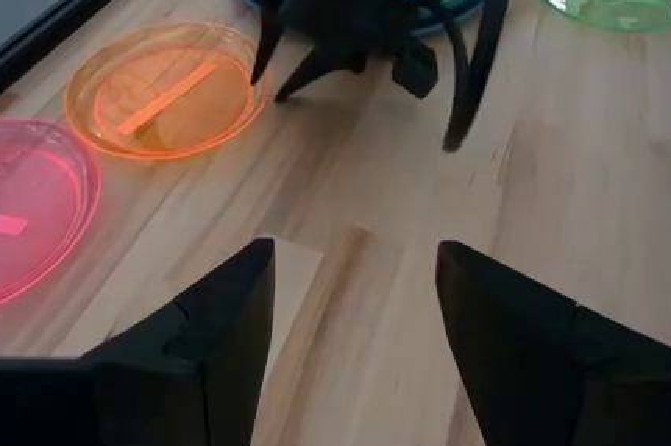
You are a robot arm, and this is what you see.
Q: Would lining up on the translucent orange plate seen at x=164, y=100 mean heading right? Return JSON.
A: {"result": false}
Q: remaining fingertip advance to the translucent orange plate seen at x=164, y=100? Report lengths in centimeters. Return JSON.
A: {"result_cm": 29.7}
